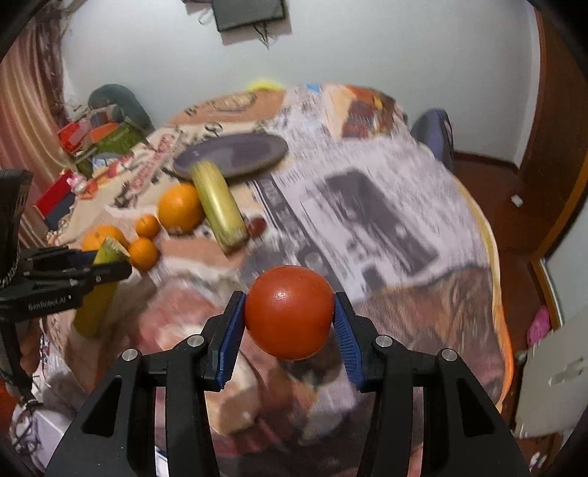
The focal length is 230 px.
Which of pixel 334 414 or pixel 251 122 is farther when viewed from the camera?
pixel 251 122

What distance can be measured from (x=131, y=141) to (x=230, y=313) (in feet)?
5.846

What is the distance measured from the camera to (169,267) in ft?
0.725

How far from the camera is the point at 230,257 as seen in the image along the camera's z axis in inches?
9.05

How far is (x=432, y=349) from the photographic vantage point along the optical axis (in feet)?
0.475

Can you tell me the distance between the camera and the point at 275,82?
111.6cm

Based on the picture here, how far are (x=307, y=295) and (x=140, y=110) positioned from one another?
176.7 cm

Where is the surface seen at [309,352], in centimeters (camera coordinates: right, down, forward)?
(1.1, 5.4, 10.4)

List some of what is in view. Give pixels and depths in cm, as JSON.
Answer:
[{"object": "red tomato", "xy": [289, 312], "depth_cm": 9.9}, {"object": "table", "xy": [386, 206], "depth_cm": 24.7}]

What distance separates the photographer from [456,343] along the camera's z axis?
0.143 metres

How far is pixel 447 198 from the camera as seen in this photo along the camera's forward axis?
24.9 centimetres

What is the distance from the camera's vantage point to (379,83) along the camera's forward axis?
103.3 centimetres

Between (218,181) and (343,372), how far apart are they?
0.752ft

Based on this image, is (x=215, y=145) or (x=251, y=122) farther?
(x=251, y=122)

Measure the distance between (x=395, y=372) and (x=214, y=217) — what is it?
213 mm

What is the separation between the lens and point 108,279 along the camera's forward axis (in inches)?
5.69

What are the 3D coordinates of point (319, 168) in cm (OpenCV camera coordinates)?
(4.5, -10.4, 30.3)

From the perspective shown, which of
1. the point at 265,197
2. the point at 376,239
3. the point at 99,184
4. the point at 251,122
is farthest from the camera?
the point at 251,122
